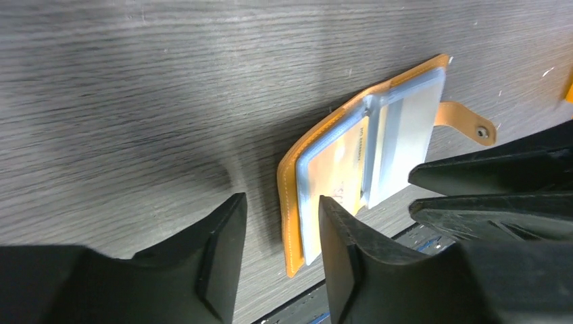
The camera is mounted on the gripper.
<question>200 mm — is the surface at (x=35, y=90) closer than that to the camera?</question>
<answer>yes</answer>
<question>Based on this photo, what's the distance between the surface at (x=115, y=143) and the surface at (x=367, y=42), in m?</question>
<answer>0.13 m</answer>
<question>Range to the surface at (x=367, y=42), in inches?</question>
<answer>6 in</answer>
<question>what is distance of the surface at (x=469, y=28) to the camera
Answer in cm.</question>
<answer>20 cm</answer>
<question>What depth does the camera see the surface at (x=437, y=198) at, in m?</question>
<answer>0.15 m</answer>
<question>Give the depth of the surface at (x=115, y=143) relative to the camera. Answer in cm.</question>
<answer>11 cm</answer>
